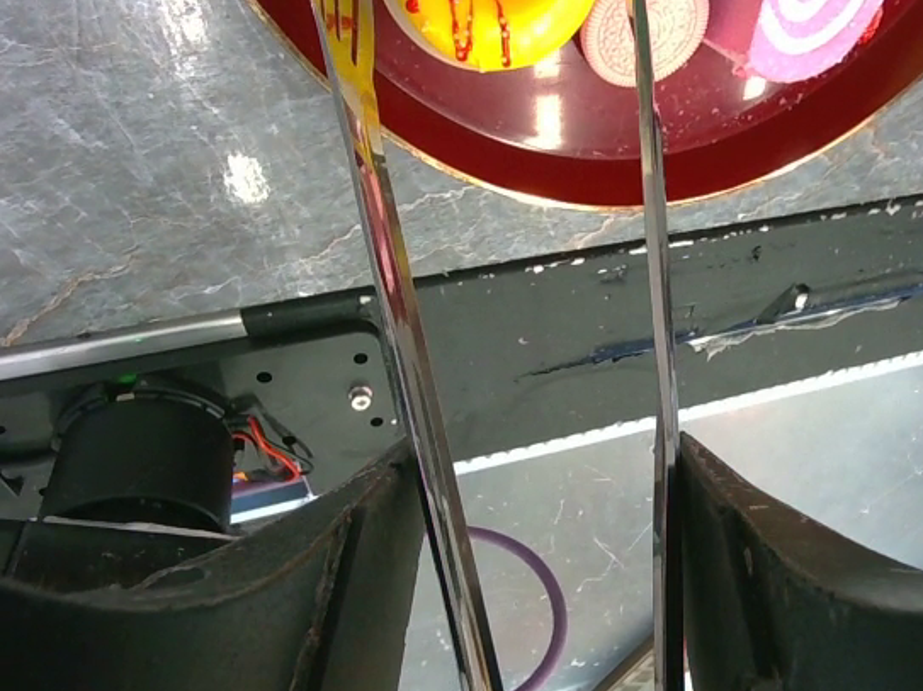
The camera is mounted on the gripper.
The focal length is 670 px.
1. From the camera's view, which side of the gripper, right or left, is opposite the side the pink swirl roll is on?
left
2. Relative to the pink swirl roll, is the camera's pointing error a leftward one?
yes
